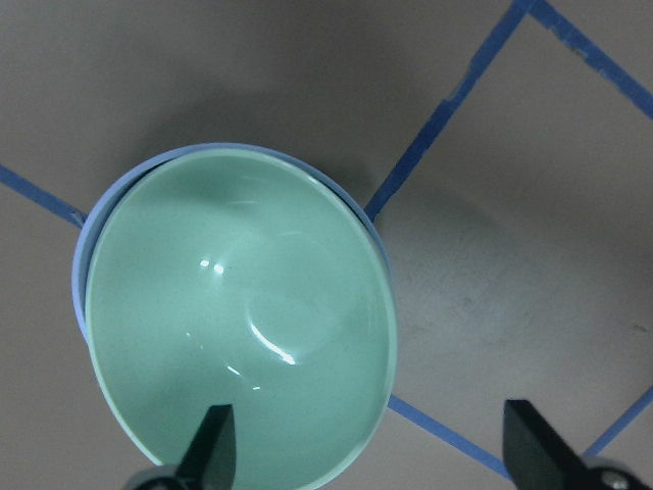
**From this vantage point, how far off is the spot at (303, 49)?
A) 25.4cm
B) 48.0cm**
A

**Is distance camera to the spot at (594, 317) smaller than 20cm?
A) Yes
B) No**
B

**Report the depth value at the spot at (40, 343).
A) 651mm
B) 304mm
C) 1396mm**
B

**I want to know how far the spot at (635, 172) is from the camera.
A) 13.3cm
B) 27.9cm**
B

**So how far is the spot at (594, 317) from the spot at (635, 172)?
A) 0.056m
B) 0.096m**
B

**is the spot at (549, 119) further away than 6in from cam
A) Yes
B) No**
A

